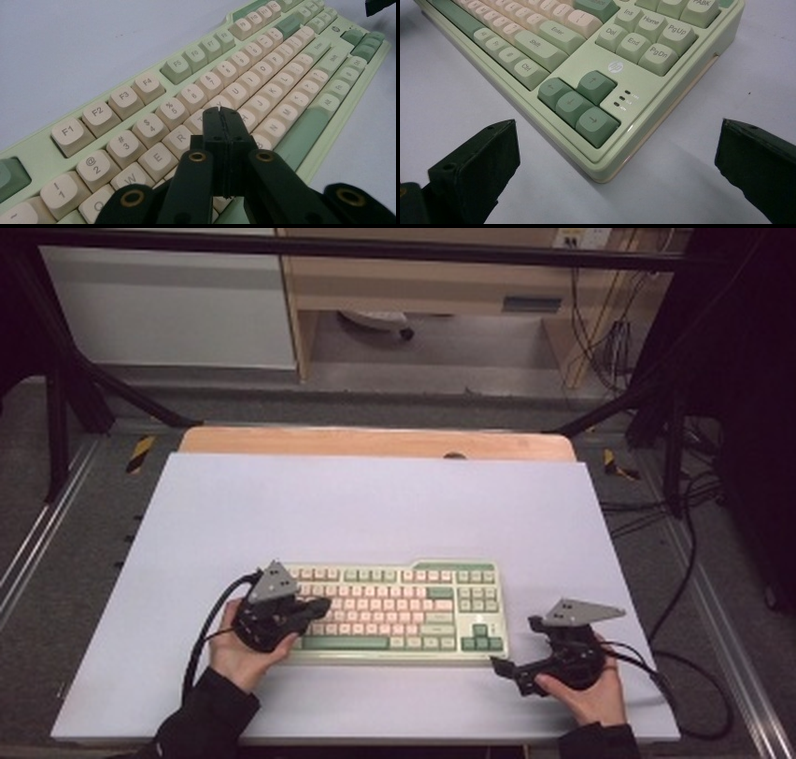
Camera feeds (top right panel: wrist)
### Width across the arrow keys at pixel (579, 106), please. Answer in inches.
0.7 in

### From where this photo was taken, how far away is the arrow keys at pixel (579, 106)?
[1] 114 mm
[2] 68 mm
[1]

